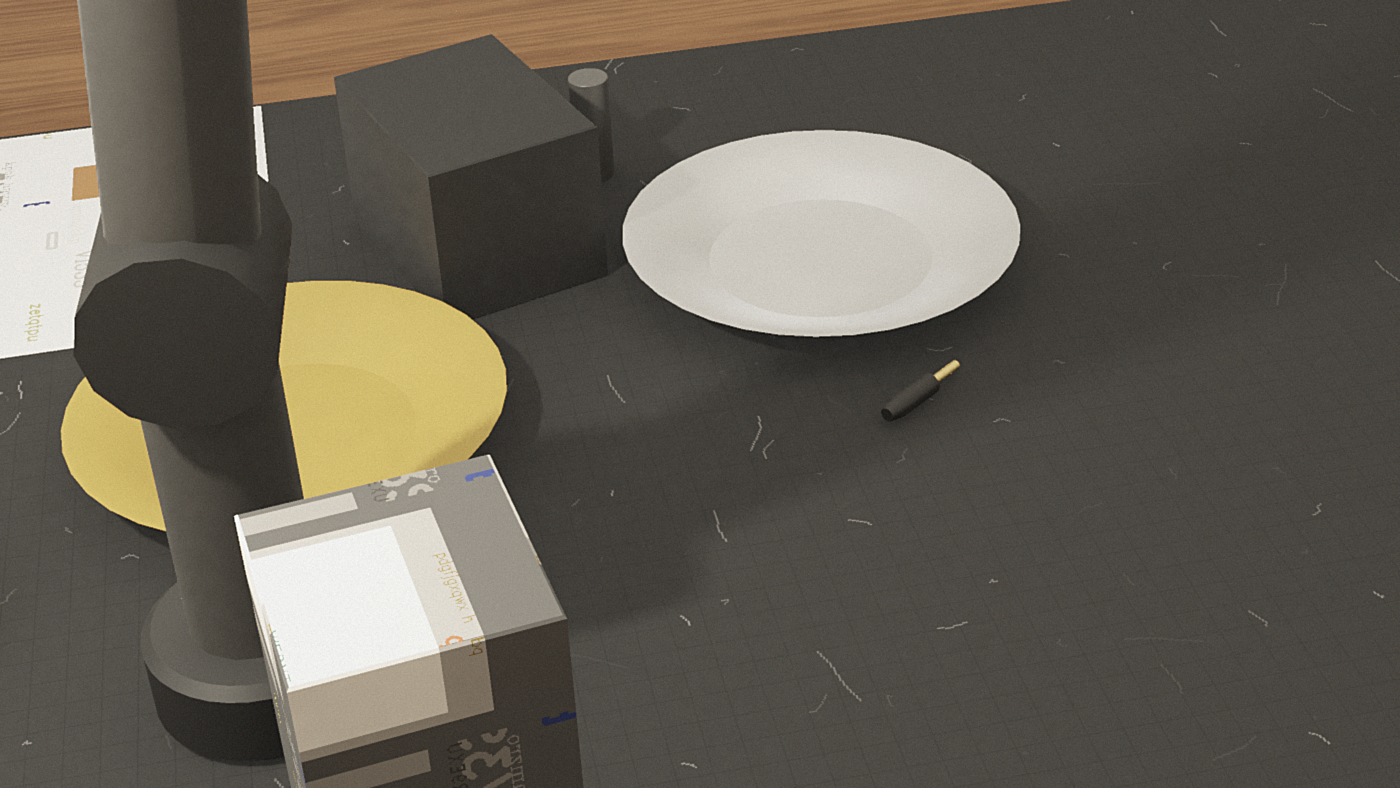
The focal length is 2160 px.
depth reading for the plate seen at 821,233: 100.9 centimetres
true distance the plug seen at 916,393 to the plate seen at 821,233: 14.1 centimetres
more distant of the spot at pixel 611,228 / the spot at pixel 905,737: the spot at pixel 611,228
